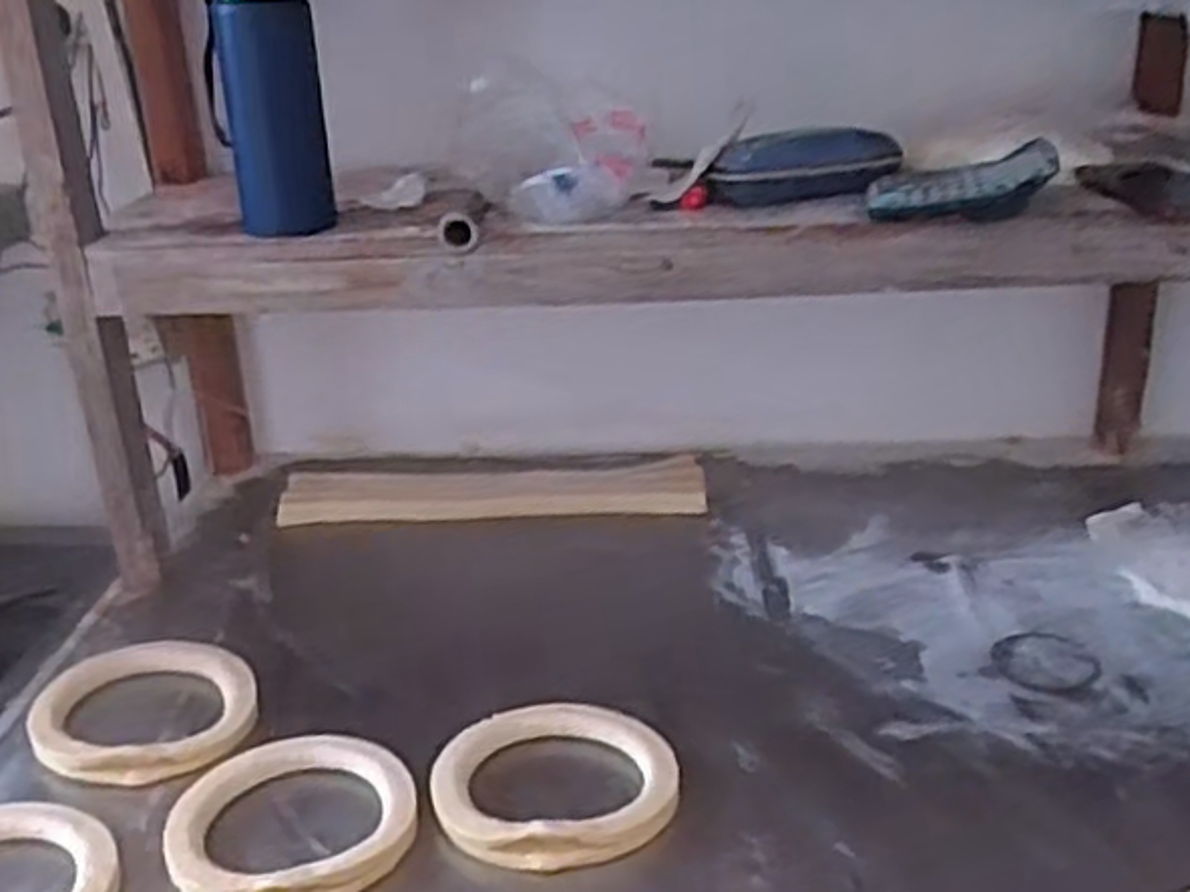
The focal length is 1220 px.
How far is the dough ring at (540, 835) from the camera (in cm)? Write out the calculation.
Opposite edges: (428, 787), (681, 787)
Actual span ≈ 18.0 cm
Span in the image = 681 − 428 = 253 px
Distance = focal length × actual span ÷ span in the image = 1220 × 18.0 ÷ 253 = 86.8 cm
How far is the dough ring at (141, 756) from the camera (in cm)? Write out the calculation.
Opposite edges: (29, 742), (256, 684)
Actual span ≈ 18.5 cm
Span in the image = √((256 − 29)² + (742 − 684)²) = 234 px
Distance = focal length × actual span ÷ span in the image = 1220 × 18.5 ÷ 234 = 96.5 cm
